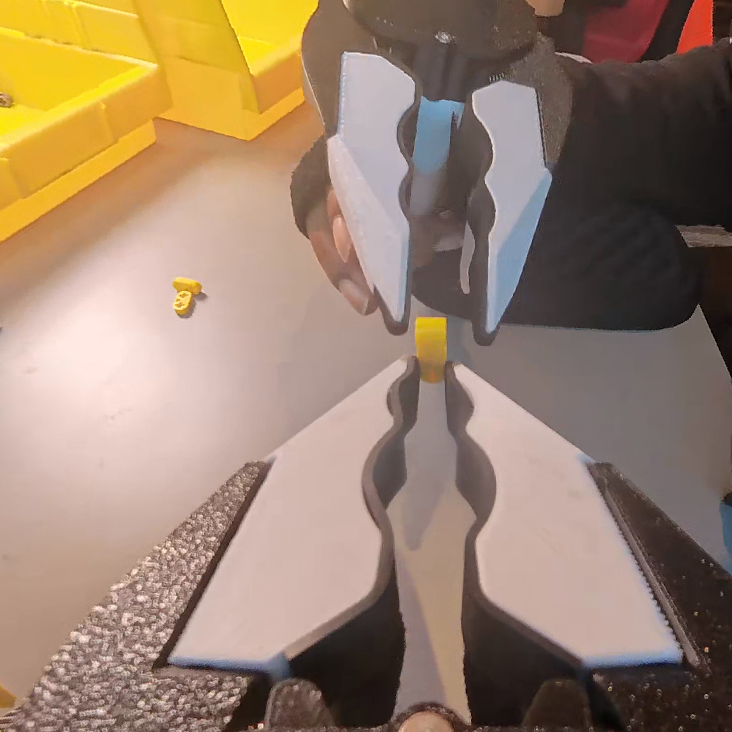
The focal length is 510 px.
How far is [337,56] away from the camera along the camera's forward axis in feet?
0.607

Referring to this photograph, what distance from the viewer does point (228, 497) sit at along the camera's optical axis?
0.297ft

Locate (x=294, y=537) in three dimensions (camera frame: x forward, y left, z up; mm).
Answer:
(81, 11, -28)

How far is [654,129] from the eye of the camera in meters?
0.325

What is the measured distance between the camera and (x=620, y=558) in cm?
7.0

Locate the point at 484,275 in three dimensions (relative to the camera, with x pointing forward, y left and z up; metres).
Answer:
(0.147, -0.035, 0.025)

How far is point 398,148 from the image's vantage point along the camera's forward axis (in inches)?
6.53

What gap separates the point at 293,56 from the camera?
0.424 metres

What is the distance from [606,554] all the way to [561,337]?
0.230 m

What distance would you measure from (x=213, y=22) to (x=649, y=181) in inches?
11.95

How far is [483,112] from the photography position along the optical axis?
0.178 metres

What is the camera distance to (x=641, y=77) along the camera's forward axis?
324 mm

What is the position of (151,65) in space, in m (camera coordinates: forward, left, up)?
(0.393, 0.137, 0.196)

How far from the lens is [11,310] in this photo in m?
0.306

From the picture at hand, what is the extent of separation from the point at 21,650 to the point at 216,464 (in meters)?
0.089
